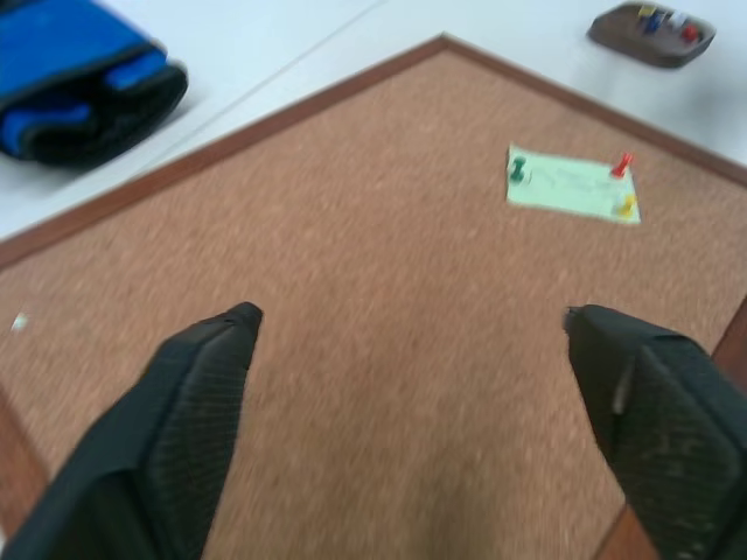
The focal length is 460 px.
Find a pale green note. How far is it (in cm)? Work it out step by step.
Location: (572, 186)
Opposite edges: (507, 173), (633, 195)
Apparent size = √((633 − 507)² + (195 − 173)²) = 128 px
Physical size ≈ 7.2 cm
Distance = focal length × physical size / apparent size = 460 × 7.2 / 128 = 25.9 cm
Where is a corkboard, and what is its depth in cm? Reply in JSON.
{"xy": [413, 426], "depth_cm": 17.3}
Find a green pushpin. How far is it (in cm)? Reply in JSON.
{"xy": [517, 175], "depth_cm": 26.5}
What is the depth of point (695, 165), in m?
0.282
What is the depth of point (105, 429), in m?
0.061
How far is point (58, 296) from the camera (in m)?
0.204
